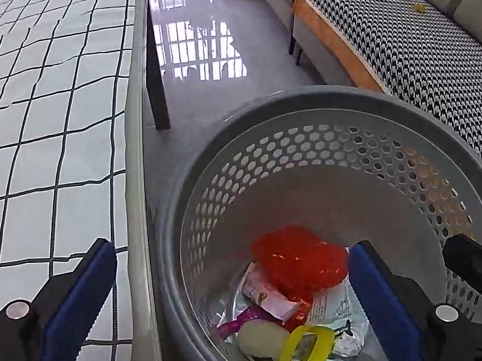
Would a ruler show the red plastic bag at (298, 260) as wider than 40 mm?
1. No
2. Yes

2. Yes

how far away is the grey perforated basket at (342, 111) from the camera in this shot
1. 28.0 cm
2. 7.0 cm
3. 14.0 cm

1. 28.0 cm

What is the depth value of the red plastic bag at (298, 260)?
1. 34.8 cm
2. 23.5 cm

1. 34.8 cm

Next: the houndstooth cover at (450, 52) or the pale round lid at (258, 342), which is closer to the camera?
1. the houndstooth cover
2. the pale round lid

2. the pale round lid

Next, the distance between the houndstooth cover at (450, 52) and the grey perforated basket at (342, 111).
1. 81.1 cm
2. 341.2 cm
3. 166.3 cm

1. 81.1 cm

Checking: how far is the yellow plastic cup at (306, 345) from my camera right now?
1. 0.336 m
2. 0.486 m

1. 0.336 m

